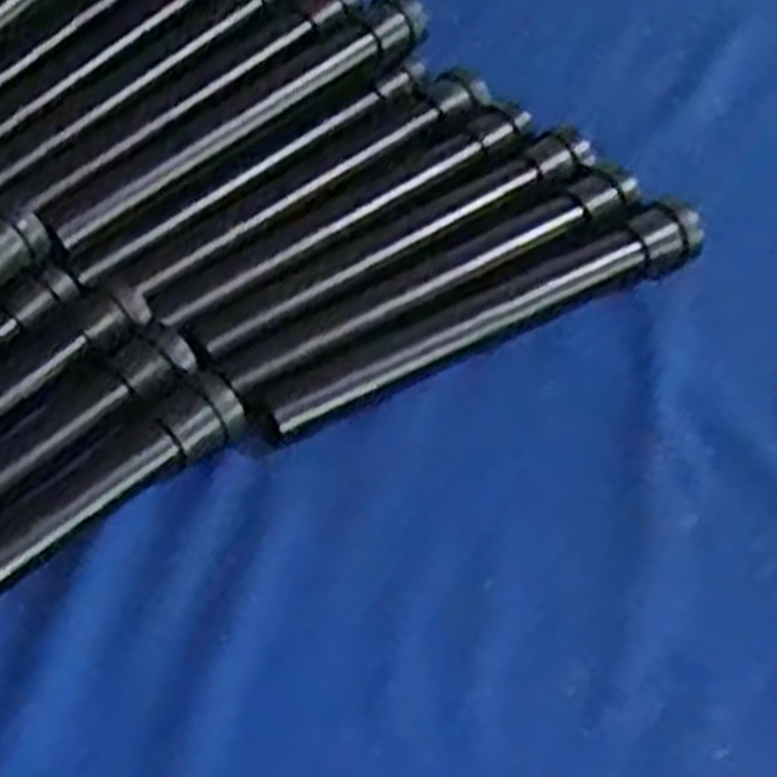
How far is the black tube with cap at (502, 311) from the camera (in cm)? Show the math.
Edge pixels: (276, 420), (700, 216)
Actual size ≈ 22.2 cm
Size in pixels = √((700 - 276)² + (420 - 216)²) = 471 px
Focal length ≈ 1210 px
Depth = focal length × actual size / size in pixels = 1210 × 22.2 / 471 = 57.0 cm
